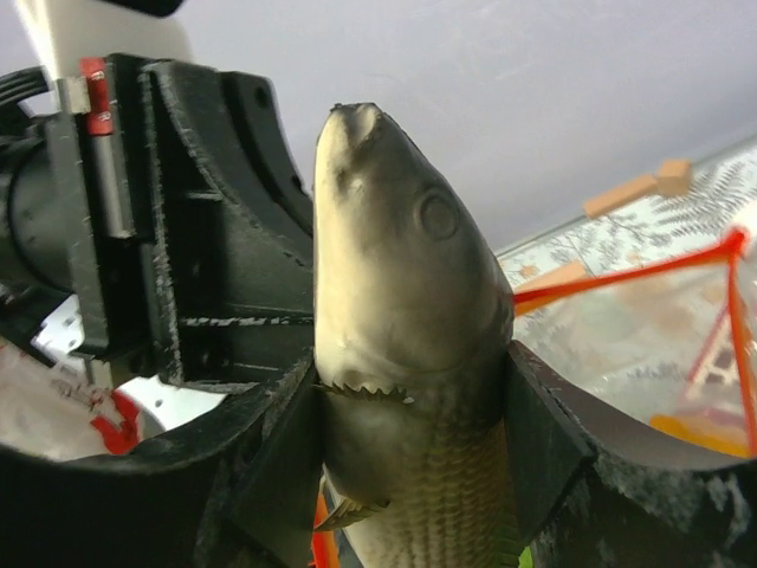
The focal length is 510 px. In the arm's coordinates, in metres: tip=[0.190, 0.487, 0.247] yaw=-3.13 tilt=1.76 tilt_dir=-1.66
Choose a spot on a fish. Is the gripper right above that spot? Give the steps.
Fish: at (414, 296)
Going straight down, the gripper lands: below the image
Gap right in the image ~ 0.020 m
Gap up in the image ~ -0.023 m (measured in the arm's xy plane; from this camera angle, the point appears above the landing spot)
Image right, in the arm's axes = (cos(yaw), sin(yaw)) = (cos(-3.13), sin(-3.13)) = (-1.000, -0.012)
Image up, in the arm's axes = (-sin(yaw), cos(yaw)) = (0.012, -1.000)
Move = gap right * image right + gap up * image up = 0.020 * (-1.000, -0.012) + (-0.023) * (0.012, -1.000) = (-0.020, 0.023) m
Goal = tip + move = (0.190, 0.487) + (-0.020, 0.023) = (0.170, 0.510) m
Length of the move = sqrt((-0.020)**2 + 0.023**2) = 0.030 m
Lined up (within 0.02 m)? 0.030 >= 0.02, so no
